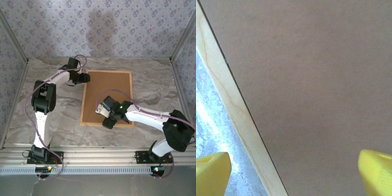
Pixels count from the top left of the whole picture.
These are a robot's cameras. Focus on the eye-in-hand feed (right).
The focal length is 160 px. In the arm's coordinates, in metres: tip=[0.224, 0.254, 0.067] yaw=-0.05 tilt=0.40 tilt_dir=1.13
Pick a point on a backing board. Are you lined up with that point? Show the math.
Backing board: pixel (325, 81)
Where the gripper would land: (285, 133)
Error right in the image ≈ 0.037 m
Error up in the image ≈ 0.046 m
Image right, in the arm's axes = (cos(yaw), sin(yaw)) = (cos(-0.05), sin(-0.05)) = (0.999, -0.050)
Image up, in the arm's axes = (-sin(yaw), cos(yaw)) = (0.050, 0.999)
Move = error right × image right + error up × image up = 0.037 × (0.999, -0.050) + 0.046 × (0.050, 0.999) = (0.039, 0.044) m
Goal = tip + move = (0.224, 0.254) + (0.039, 0.044) = (0.263, 0.298) m
Distance to move = √(0.039² + 0.044²) = 0.059 m
Lined up (within 0.02 m)? 0.059 ≥ 0.02, so no
